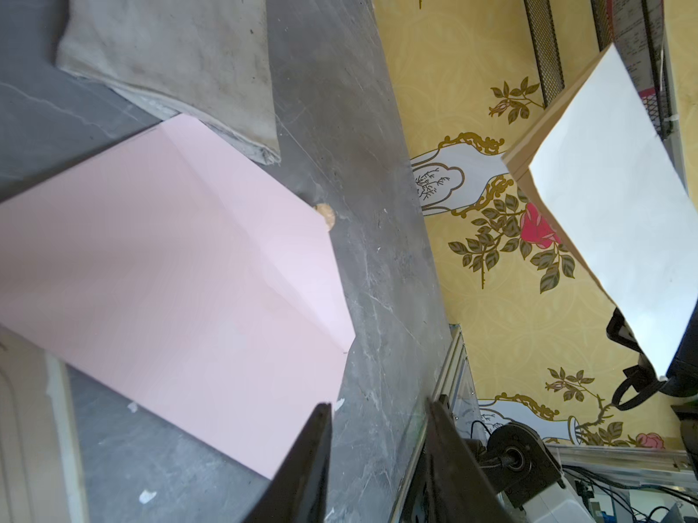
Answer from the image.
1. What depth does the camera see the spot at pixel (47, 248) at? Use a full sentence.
The camera depth at the spot at pixel (47, 248) is 12.9 cm.
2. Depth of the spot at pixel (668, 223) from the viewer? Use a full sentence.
The estimated depth of the spot at pixel (668, 223) from the camera is 17.5 cm.
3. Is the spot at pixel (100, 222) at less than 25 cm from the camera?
yep
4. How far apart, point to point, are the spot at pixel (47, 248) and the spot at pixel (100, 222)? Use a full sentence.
Taking depth into account, the spot at pixel (47, 248) and the spot at pixel (100, 222) are 2.1 cm apart.
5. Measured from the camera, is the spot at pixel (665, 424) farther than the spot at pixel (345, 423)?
yep
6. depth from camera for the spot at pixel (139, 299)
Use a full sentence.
The camera sees the spot at pixel (139, 299) at a depth of 15.2 cm.
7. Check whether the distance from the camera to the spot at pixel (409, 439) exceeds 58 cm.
nope
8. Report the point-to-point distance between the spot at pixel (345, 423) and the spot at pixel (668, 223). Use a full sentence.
The real-world distance between the spot at pixel (345, 423) and the spot at pixel (668, 223) is approximately 28.2 cm.
